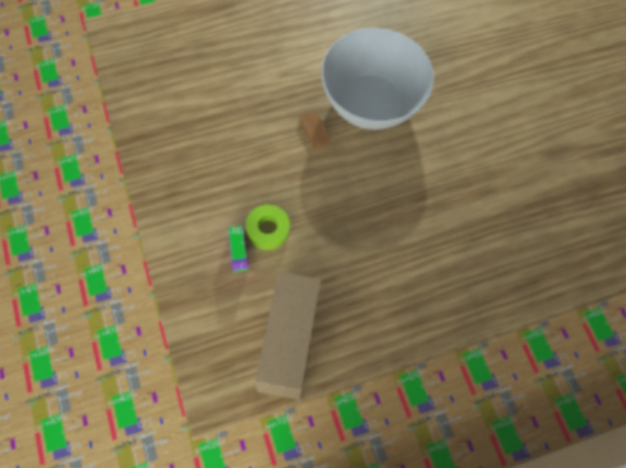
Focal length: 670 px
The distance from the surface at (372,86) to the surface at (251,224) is 0.34 metres.
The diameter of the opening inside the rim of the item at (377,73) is 0.18 metres.
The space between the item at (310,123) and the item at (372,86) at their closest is 0.03 metres.
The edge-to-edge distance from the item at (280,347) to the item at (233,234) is 0.06 metres.
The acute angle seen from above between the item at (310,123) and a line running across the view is 65 deg.
